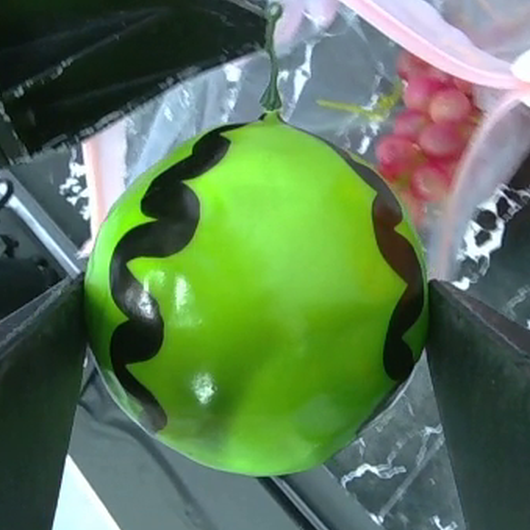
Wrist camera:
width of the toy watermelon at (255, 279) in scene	71 mm
